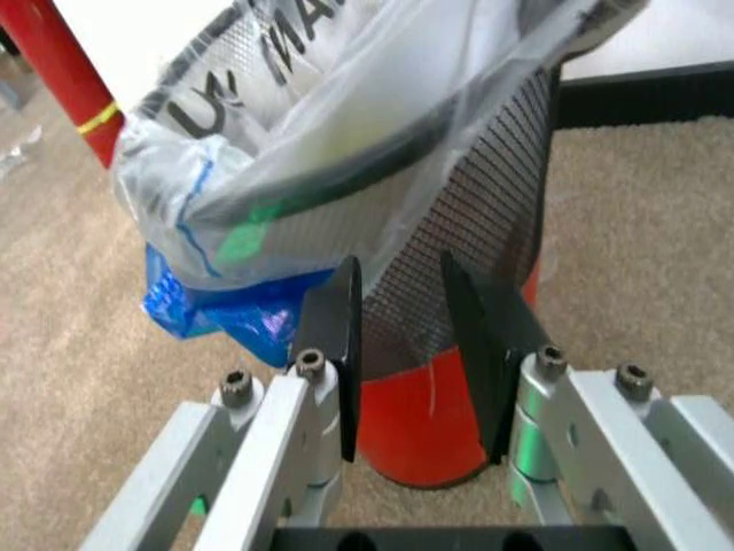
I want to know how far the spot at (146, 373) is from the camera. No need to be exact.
49 cm
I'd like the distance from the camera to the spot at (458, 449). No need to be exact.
27 cm
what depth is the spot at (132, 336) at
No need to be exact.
54 cm
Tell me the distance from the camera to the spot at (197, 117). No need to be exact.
22 cm
